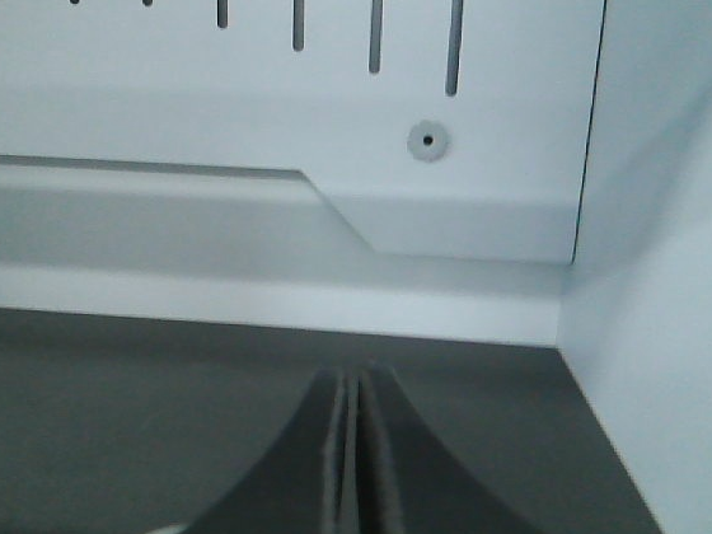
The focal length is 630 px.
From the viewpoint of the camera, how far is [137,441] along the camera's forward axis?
1.999ft

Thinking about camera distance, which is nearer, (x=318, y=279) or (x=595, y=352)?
(x=595, y=352)

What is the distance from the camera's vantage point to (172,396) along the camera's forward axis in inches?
27.75

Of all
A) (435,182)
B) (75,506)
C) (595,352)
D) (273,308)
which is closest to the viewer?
(75,506)

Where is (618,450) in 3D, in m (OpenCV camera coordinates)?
(0.260, 0.182, 0.628)

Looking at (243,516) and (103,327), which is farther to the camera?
(103,327)

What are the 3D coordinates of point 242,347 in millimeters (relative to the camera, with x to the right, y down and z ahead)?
(-154, 110, 845)

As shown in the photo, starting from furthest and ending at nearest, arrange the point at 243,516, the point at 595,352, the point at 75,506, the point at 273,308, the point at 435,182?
the point at 273,308 → the point at 435,182 → the point at 595,352 → the point at 75,506 → the point at 243,516

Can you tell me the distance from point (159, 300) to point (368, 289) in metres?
0.32

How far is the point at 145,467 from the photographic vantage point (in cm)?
57.0

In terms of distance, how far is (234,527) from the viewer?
0.223ft

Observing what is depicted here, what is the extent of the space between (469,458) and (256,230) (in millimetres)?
445

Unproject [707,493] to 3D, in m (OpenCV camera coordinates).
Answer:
(0.252, 0.163, 0.456)

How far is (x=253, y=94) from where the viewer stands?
2.682 ft

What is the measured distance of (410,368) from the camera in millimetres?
798

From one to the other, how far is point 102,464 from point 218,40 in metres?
0.53

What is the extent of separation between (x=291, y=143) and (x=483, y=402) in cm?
41.0

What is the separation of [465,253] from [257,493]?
787mm

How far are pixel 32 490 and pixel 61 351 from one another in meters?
0.31

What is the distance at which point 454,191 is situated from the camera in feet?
2.70

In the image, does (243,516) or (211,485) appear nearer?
(243,516)

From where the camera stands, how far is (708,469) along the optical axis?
457mm

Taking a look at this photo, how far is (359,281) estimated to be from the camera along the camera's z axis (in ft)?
2.93
